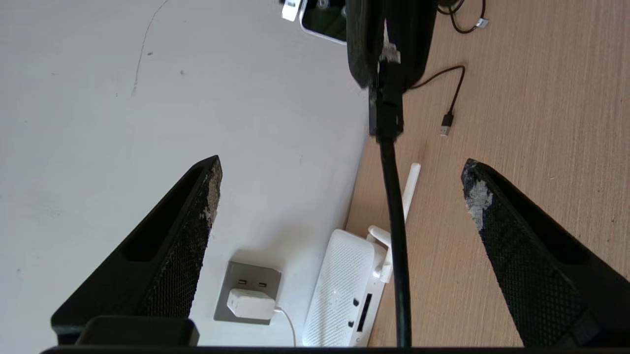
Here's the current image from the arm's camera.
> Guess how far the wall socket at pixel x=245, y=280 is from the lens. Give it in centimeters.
approx. 49.5 centimeters
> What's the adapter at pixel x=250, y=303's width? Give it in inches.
approx. 1.6 inches
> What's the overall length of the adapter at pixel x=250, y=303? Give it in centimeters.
approx. 7.1 centimeters
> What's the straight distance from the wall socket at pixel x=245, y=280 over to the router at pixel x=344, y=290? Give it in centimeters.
approx. 15.2 centimeters
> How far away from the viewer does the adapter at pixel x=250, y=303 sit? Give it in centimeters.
approx. 46.1 centimeters
